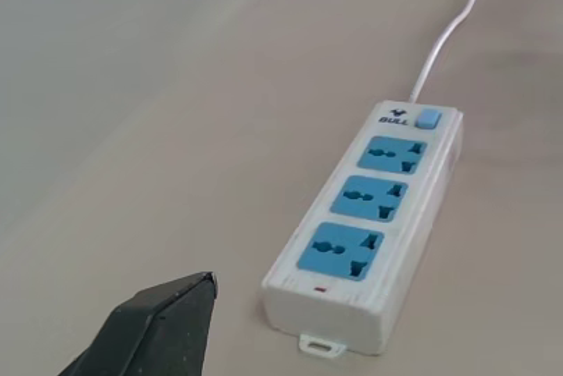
> With y growing downward, would a filter keeping objects whose y is smaller than the y of the power strip keep the pale blue switch?
yes
> If the pale blue switch were shoved sideways into the power strip, which side of the pale blue switch would take the hit, left or right, as the camera sees it?
left
> Turning the photo upside down by spinning it 180 degrees, on which side would the pale blue switch appear, right or left?
left
> In image coordinates where y increases downward, which object has the bigger y value: the pale blue switch or the power strip?
the power strip
